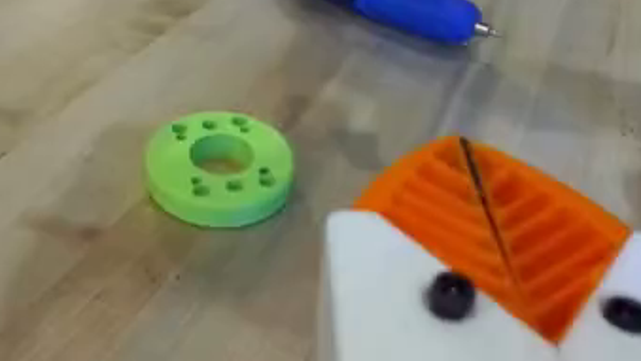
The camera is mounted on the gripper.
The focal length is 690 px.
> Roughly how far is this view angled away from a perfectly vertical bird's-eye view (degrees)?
49
